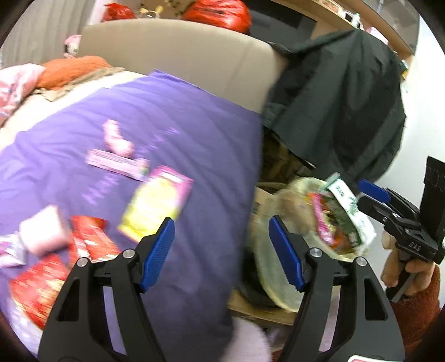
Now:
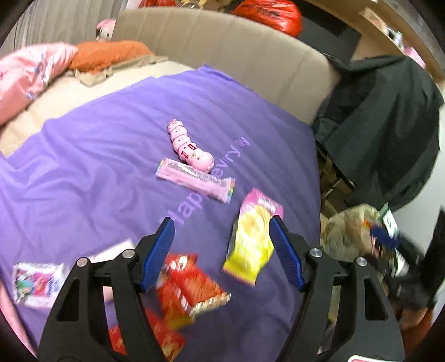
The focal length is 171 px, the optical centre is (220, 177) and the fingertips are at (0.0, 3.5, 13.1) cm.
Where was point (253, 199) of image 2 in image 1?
[157, 174]
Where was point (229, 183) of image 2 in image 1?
[142, 163]
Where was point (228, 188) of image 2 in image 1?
[140, 167]
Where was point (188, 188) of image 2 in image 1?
[109, 170]
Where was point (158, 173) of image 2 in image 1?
[87, 161]
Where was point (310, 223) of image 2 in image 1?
[234, 198]
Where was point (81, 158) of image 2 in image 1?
[38, 157]
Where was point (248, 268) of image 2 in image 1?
[140, 228]
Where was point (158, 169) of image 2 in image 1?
[87, 158]
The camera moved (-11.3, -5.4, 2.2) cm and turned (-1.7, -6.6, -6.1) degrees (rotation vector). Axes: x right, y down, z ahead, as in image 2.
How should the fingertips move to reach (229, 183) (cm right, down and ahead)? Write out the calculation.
Same point in image 1: (142, 163)
Lens distortion: too large to triangulate
Estimated depth ≈ 25.6 cm
Right of the camera ≈ 1.2 cm
Down from the camera ≈ 0.8 cm
Offset = (right, down, depth) - fingertips = (1.2, 0.8, 25.6) - (0.0, 3.5, 13.1) = (1.2, -2.7, 12.5) cm
Between the fingers? no
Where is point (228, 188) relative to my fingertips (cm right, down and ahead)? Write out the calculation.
Same point in image 1: (140, 167)
Lens distortion: too large to triangulate
Estimated depth ≈ 25.4 cm
Right of the camera = (x - centre x) * depth / focal length = (228 - 220) * 25.4 / 171 = 1.2 cm
Down from the camera = (y - centre y) * depth / focal length = (188 - 177) * 25.4 / 171 = 1.6 cm
Offset = (right, down, depth) - fingertips = (1.2, 1.6, 25.4) - (0.0, 3.5, 13.1) = (1.2, -1.9, 12.3) cm
Between the fingers? no
